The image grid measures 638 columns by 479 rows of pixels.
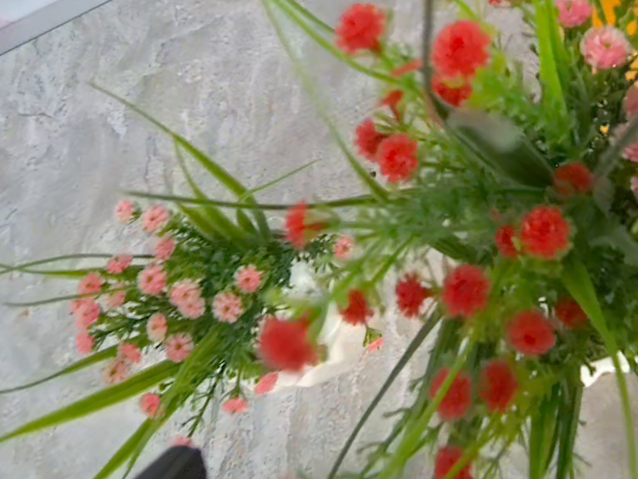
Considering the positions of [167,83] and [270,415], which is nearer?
[270,415]

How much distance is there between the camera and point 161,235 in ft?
0.799

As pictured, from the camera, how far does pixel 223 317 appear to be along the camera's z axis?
9.44 inches

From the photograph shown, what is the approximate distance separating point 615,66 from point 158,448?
1.244ft

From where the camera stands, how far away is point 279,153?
1.387 feet

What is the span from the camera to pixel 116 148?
0.470m

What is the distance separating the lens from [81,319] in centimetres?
27.0

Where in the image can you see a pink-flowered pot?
(193, 298)

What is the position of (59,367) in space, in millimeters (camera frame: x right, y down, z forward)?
(-162, 74, 456)

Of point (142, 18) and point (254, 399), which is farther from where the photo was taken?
point (142, 18)

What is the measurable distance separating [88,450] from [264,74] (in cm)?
25.8

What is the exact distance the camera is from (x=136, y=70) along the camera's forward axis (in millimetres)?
475

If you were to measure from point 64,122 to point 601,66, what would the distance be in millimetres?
450

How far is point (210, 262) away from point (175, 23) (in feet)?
0.952

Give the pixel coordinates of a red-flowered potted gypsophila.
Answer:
[492,245]

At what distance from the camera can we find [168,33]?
47.1 centimetres

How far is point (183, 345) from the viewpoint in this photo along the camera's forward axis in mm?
253

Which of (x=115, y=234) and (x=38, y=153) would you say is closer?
(x=115, y=234)

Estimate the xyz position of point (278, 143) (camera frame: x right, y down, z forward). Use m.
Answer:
(-0.025, -0.067, 0.424)
